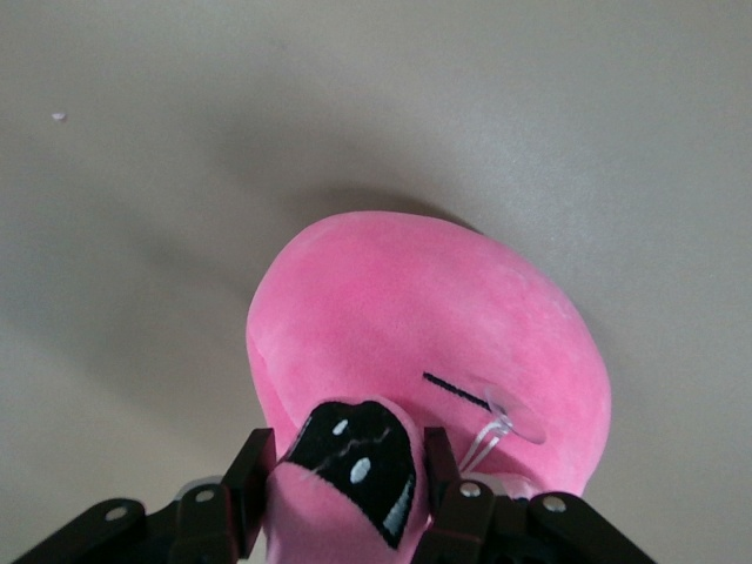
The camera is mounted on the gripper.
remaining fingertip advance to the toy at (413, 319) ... 1 inch
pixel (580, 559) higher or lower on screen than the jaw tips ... Lower
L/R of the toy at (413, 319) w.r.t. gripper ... Right
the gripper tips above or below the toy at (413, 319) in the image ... Below
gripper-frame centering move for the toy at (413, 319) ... 0.025 m right, 0.043 m up
